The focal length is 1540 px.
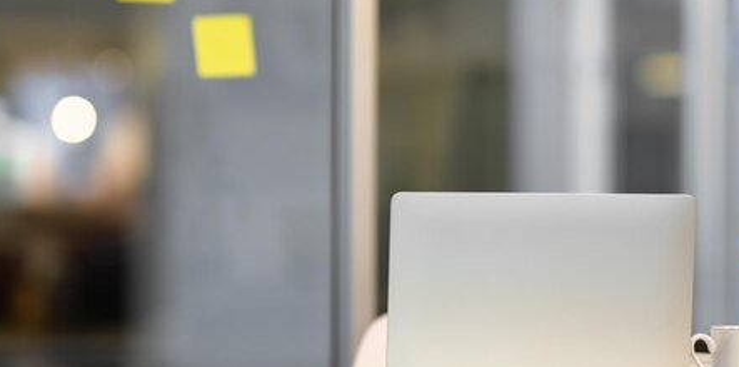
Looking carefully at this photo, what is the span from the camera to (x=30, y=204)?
3350 mm

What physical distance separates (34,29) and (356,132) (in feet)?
2.55

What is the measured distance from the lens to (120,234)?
343 centimetres

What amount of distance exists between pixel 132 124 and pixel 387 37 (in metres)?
0.66

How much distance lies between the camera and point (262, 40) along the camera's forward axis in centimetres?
358

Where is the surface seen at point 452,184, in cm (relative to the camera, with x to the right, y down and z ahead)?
(20, 0, 372)

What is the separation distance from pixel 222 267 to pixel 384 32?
68 centimetres

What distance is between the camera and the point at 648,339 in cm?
196

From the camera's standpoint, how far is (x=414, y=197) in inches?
74.7

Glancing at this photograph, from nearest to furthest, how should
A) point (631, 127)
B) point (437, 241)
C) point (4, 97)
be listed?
point (437, 241) → point (4, 97) → point (631, 127)

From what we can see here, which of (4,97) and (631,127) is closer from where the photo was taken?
(4,97)

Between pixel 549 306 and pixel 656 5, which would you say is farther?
pixel 656 5

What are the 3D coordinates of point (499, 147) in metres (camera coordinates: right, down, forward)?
(0.32, -0.09, 3.77)

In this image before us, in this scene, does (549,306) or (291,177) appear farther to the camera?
(291,177)

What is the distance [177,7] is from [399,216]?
172 cm

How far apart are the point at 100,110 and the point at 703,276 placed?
1.66 meters

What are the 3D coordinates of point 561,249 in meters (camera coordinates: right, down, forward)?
(0.24, 0.08, 1.93)

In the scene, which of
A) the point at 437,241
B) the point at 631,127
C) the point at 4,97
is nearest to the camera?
the point at 437,241

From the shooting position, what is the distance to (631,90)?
12.9 ft

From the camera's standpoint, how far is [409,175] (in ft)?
12.1

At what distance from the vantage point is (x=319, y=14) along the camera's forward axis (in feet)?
11.9

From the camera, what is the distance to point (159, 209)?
3.46m

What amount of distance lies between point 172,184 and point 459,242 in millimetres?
1667
